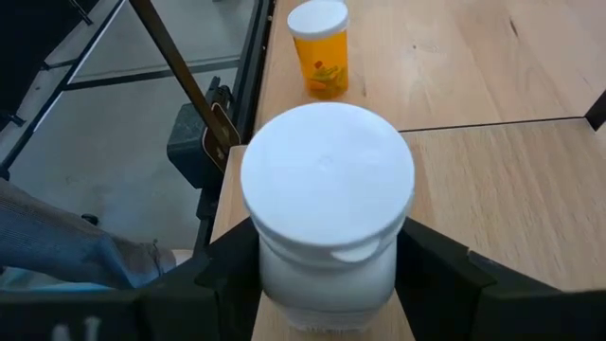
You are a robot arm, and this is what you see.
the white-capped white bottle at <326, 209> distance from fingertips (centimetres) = 4.5
